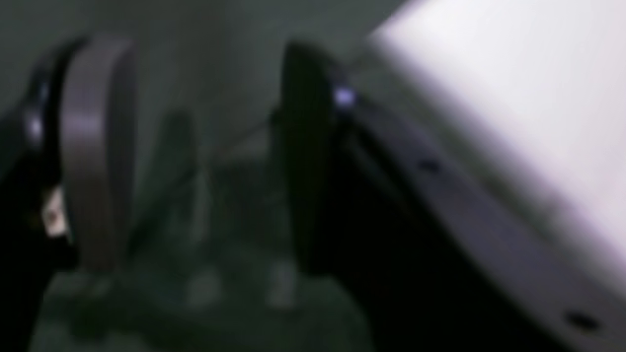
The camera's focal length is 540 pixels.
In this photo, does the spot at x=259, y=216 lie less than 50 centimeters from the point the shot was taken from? yes
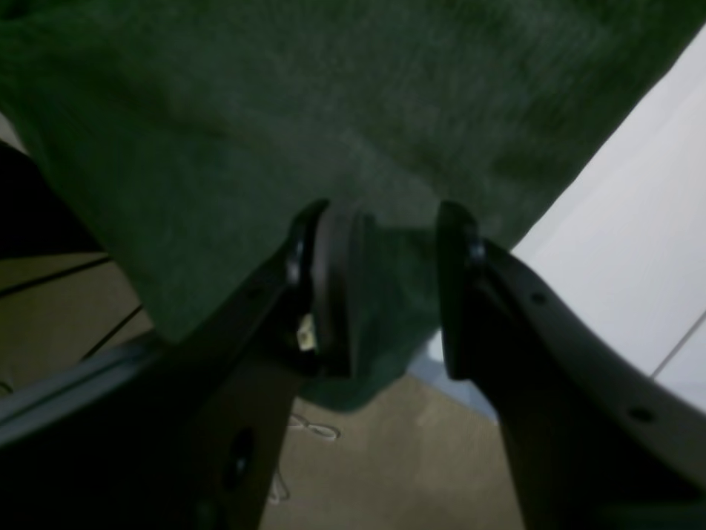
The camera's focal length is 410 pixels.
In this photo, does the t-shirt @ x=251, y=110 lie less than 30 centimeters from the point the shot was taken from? yes
